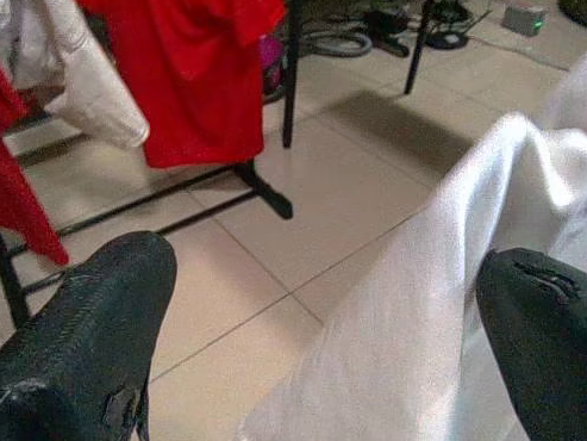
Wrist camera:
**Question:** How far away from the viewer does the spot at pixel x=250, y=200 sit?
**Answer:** About 49.3in.

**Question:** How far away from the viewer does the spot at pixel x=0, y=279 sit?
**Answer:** About 40.4in.

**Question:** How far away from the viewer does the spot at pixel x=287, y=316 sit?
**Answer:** About 39.4in.

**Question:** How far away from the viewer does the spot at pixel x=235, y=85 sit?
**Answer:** About 40.2in.

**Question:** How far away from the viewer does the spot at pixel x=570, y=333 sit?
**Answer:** About 2.8in.

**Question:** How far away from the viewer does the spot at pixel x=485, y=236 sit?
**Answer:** About 3.8in.

